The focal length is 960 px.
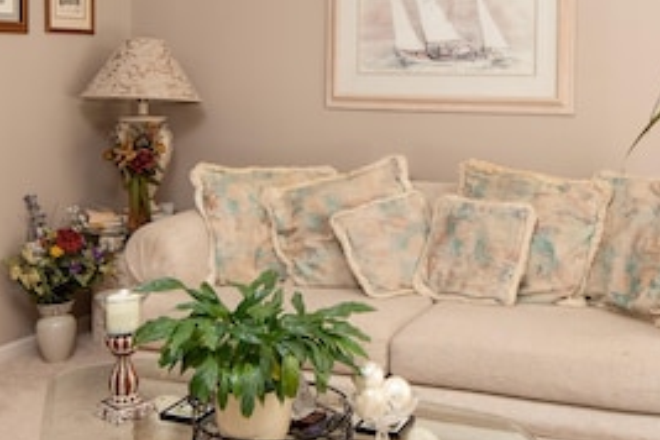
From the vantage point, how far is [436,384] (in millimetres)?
3269

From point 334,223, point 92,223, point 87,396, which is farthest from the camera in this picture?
point 92,223

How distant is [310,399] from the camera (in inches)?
101

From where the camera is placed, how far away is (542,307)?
354 centimetres

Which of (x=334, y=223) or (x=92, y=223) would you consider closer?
(x=334, y=223)

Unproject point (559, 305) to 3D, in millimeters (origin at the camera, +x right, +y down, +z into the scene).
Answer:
(869, 320, 3577)

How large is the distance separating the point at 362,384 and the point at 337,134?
2504mm

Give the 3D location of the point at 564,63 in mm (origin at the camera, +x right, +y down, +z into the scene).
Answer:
(1035, -691, 4141)

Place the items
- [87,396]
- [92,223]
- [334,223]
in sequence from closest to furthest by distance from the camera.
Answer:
[87,396], [334,223], [92,223]

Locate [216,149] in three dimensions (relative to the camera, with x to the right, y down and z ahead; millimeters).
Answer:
(-587, -369, 4996)

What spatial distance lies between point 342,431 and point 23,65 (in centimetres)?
293

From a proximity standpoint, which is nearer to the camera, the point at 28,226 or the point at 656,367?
the point at 656,367

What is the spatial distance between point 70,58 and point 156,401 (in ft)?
8.65

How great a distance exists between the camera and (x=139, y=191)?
4646mm

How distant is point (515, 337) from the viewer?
318 cm

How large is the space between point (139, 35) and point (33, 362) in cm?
181

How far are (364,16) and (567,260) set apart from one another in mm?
1660

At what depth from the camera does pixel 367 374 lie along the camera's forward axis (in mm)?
2313

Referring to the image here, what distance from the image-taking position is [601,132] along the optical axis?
4.11 metres

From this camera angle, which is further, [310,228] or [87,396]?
[310,228]

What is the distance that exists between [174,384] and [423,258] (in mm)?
1243

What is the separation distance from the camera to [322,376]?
2.17 m

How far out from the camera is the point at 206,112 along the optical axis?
4997mm
